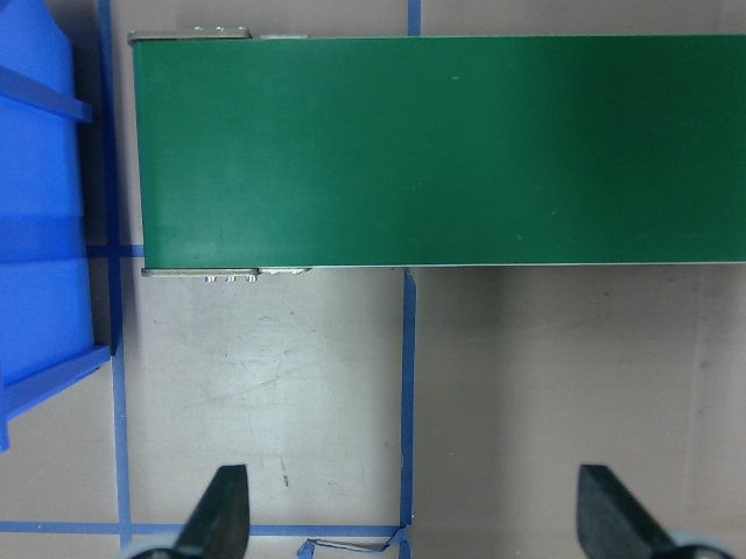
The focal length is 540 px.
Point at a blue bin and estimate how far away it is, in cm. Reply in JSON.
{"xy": [48, 349], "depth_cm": 37.7}
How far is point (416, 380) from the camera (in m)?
0.451
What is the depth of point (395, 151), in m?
0.364
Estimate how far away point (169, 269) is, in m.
0.369
